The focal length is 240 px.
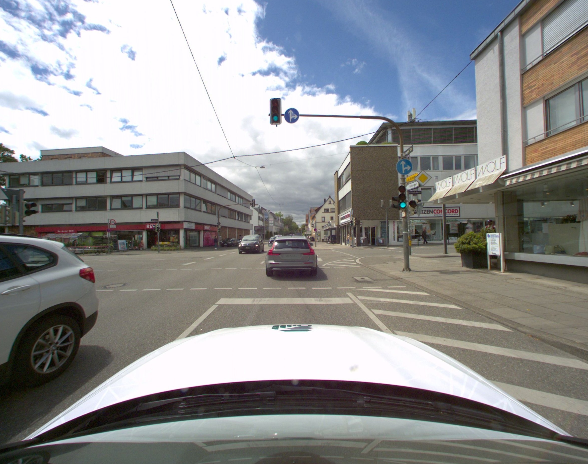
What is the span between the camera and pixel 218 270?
34.6 feet

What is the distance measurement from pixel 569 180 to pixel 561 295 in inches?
148

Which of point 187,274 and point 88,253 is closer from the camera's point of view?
point 88,253

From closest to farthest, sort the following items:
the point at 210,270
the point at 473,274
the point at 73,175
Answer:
the point at 473,274 < the point at 210,270 < the point at 73,175

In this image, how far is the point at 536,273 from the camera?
706 cm

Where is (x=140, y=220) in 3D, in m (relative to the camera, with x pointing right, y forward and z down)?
(-19.87, 30.93, -1.45)

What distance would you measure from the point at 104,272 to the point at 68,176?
145 ft

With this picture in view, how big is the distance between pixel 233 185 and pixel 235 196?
389 centimetres

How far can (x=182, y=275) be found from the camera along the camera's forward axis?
960cm

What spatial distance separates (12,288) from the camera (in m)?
2.23

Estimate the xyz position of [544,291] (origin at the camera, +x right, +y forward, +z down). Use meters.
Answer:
(5.43, 5.41, 1.27)

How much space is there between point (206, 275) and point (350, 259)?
25.6 ft

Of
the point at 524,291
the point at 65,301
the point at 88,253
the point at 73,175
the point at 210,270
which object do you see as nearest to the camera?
the point at 65,301

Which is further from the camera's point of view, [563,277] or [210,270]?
[210,270]

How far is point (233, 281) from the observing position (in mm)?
7903

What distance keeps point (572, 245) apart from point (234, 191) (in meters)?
48.1

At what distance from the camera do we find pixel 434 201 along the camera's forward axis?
1093cm

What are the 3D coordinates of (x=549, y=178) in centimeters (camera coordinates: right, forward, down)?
(671, 656, -139)

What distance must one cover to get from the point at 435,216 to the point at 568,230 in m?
21.3

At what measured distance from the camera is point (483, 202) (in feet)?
36.4

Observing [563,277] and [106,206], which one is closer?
[563,277]

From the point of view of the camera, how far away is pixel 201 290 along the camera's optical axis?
22.0 ft

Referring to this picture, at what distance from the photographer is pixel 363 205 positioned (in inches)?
1038
